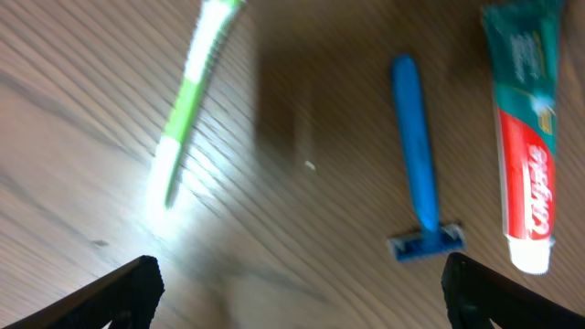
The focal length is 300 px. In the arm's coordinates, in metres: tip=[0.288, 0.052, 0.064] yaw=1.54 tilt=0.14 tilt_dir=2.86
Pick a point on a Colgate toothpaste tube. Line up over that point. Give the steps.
Colgate toothpaste tube: pixel (521, 24)
Going straight down, the gripper lands at: (289, 182)
Error right in the picture ≈ 0.108 m
Error up in the picture ≈ 0.082 m
Picture right, in the arm's axes = (cos(yaw), sin(yaw)) = (cos(1.54), sin(1.54)) = (0.031, 1.000)
Picture up, in the arm's axes = (-sin(yaw), cos(yaw)) = (-1.000, 0.031)
Move = error right · picture right + error up · picture up = 0.108 · (0.031, 1.000) + 0.082 · (-1.000, 0.031) = (-0.079, 0.111) m
New position = tip + move = (0.288, 0.052) + (-0.079, 0.111) = (0.209, 0.163) m
Length of the move = √((-0.079)² + 0.111²) = 0.136 m
Already lined up (within 0.02 m)? 0.136 ≥ 0.02, so no
